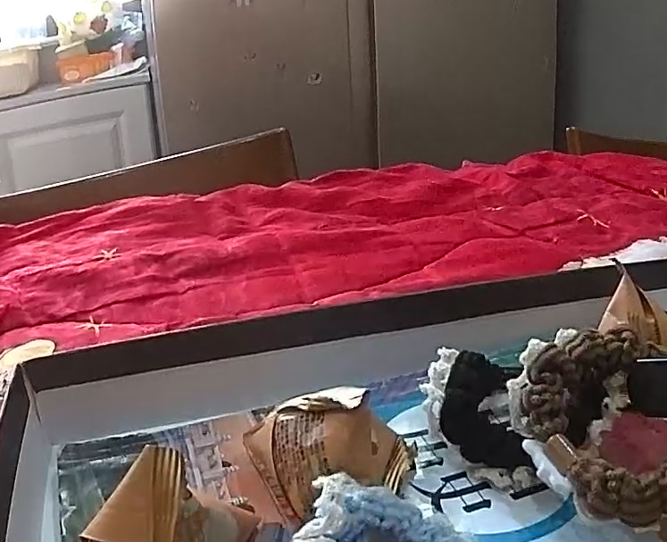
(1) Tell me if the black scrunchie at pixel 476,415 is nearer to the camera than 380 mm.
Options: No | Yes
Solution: Yes
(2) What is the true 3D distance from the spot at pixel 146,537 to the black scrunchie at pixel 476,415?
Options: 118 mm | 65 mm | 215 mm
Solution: 118 mm
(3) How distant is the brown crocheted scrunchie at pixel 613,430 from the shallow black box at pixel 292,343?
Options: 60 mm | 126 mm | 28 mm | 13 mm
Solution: 126 mm
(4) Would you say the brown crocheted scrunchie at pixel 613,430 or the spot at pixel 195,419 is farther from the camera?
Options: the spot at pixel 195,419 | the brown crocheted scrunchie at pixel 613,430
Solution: the spot at pixel 195,419
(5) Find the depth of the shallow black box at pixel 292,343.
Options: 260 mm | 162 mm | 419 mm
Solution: 260 mm
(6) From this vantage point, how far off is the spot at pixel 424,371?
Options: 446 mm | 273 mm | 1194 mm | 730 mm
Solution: 273 mm
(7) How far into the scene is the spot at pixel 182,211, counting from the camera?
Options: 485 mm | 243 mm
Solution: 485 mm
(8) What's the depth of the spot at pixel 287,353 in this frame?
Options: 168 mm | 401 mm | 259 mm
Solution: 259 mm
